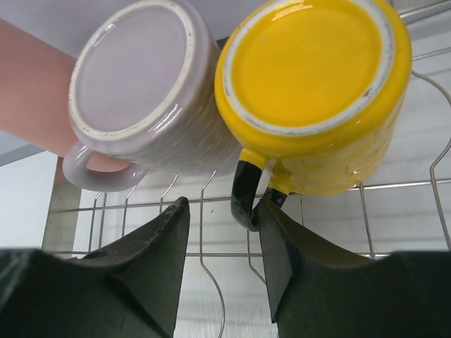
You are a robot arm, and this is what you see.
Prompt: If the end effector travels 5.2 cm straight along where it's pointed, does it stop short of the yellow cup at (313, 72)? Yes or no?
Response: No

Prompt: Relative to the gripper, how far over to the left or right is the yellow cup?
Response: 3.7 cm to the right

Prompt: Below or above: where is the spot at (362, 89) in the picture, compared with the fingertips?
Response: Above

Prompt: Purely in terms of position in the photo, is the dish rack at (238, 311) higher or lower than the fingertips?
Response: Lower

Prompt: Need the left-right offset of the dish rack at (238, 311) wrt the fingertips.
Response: 1.1 cm to the right

